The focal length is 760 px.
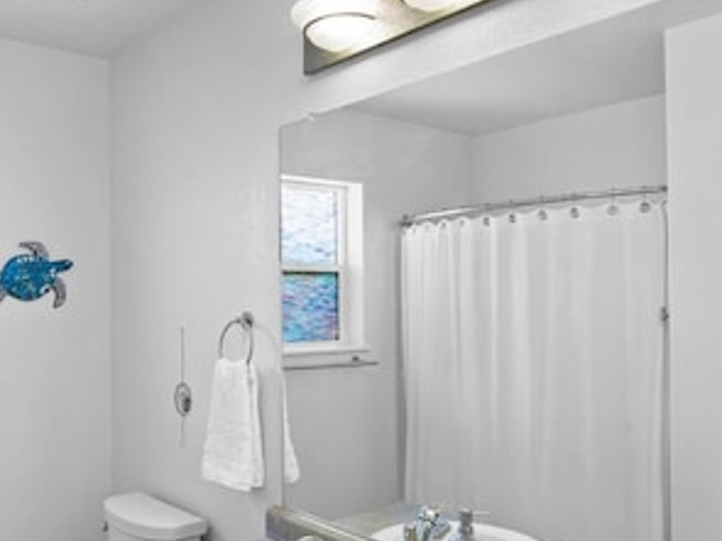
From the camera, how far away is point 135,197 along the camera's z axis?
9.23ft

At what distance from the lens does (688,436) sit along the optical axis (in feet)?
4.26

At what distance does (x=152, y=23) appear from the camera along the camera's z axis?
2.65m

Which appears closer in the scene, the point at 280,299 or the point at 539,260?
the point at 539,260

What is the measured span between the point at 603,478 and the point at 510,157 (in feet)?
2.04

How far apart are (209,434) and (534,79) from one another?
1385mm

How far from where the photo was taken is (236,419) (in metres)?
2.17

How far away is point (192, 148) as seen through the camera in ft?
8.23

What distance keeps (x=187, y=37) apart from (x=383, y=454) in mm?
1556

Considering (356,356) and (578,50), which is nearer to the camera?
(578,50)

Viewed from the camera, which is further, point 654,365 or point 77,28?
point 77,28

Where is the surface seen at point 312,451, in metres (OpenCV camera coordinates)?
(-0.14, 0.48, 2.00)

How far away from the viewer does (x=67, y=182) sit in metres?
2.86

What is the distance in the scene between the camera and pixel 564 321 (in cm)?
149

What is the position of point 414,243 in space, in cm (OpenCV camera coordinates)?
(11, -6, 173)

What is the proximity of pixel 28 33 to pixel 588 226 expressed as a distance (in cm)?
219

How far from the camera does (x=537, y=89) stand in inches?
59.4

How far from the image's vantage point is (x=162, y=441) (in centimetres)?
264

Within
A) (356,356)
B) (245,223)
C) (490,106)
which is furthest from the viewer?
(245,223)

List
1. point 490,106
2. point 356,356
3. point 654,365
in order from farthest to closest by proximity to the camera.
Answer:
point 356,356, point 490,106, point 654,365

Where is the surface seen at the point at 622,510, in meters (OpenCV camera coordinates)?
(0.45, 0.42, 1.39)

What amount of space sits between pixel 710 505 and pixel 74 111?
8.32 ft

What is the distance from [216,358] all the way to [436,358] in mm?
922
